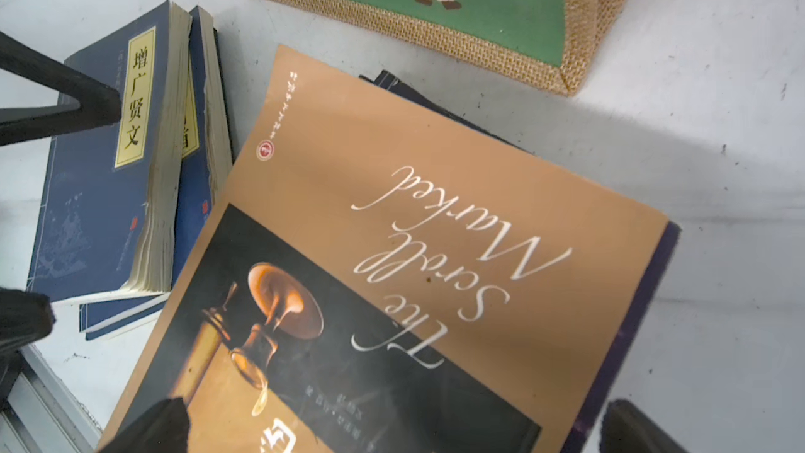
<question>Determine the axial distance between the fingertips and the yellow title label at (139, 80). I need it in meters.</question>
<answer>~0.22 m.</answer>
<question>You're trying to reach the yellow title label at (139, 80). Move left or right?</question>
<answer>Left.</answer>
